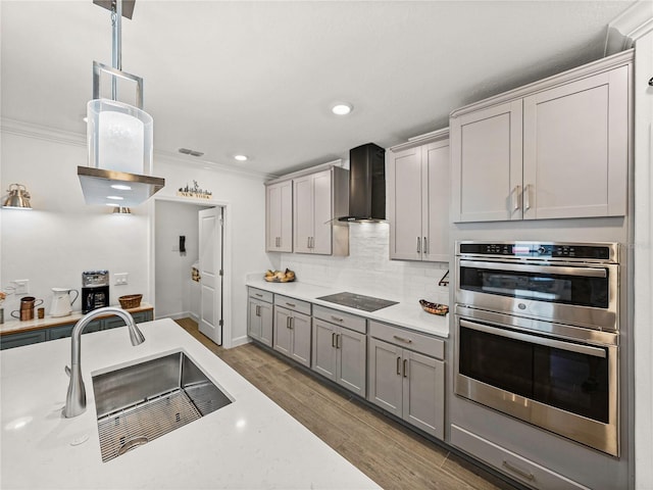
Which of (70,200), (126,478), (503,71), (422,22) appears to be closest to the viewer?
(126,478)

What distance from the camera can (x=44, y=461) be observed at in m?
0.82

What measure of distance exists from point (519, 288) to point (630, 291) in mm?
439

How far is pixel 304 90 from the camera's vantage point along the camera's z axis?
184 cm

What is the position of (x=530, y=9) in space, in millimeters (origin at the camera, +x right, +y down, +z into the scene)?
(899, -1038, 1196)

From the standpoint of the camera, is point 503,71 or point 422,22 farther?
point 503,71

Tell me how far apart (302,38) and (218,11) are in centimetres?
39

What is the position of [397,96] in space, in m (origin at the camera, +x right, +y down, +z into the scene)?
(0.50, -1.05, 1.92)

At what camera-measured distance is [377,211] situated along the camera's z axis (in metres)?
2.86

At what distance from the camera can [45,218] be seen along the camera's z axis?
2555 mm

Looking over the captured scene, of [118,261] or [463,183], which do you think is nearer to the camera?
[463,183]

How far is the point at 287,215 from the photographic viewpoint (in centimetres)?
389

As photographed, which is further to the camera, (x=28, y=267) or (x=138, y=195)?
(x=28, y=267)

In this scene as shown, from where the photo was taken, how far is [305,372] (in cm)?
318

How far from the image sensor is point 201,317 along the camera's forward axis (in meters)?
4.46

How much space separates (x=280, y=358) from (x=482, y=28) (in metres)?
3.65

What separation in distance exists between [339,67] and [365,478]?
191 centimetres

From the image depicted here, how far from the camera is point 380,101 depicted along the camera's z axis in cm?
199

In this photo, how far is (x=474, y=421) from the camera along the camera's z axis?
1811 mm

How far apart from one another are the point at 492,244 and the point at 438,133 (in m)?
1.07

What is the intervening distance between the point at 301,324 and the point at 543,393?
222 centimetres

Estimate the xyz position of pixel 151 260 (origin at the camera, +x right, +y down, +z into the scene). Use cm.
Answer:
(-204, 18, 316)

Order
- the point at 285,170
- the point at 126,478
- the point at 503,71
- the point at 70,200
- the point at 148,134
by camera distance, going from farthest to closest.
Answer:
the point at 285,170 → the point at 70,200 → the point at 503,71 → the point at 148,134 → the point at 126,478
